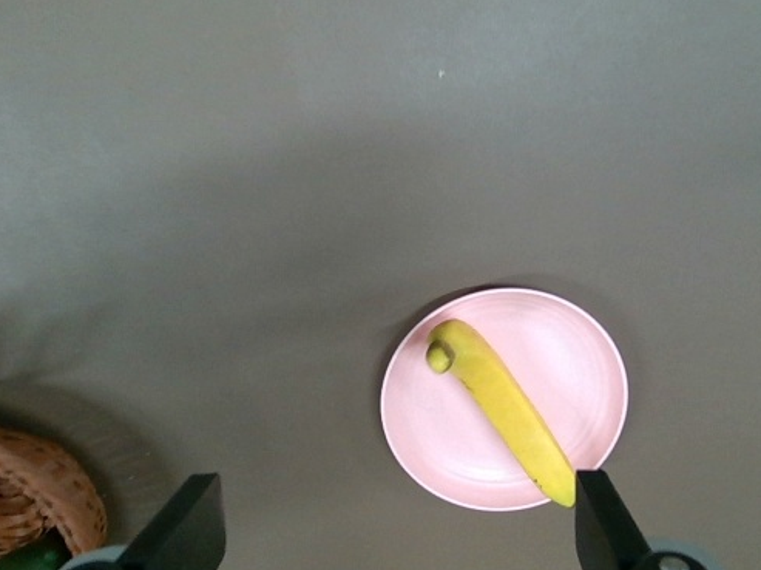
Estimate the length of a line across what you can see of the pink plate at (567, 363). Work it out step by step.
Actual span ≈ 19.5 cm
Opposite edges: (401, 466), (602, 330)
Span in pixels = sqrt((602 - 401)^2 + (466 - 330)^2) = 243 px
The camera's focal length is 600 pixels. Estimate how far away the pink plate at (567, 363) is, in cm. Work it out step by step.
Depth = focal length * actual span / span in pixels = 600 * 19.5 / 243 = 48.1 cm
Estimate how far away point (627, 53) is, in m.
0.421
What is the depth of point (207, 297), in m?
0.463
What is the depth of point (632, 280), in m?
0.468
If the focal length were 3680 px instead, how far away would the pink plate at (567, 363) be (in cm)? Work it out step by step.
Depth = focal length * actual span / span in pixels = 3680 * 19.5 / 243 = 295.3 cm
